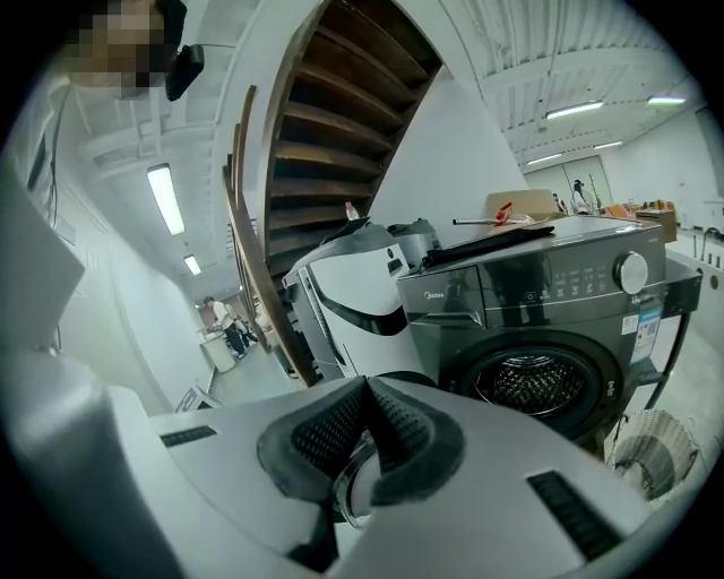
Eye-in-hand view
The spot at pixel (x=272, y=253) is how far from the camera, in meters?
It's 1.45m away.
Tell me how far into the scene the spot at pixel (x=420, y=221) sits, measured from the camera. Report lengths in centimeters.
141cm from the camera.
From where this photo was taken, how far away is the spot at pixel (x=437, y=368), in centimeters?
It's roughly 46cm from the lens.
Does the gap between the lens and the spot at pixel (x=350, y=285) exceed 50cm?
Yes.
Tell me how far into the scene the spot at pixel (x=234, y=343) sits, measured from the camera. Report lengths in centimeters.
I'd estimate 345cm.
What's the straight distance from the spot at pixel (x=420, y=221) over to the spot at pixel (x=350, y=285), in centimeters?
Close to 105cm.
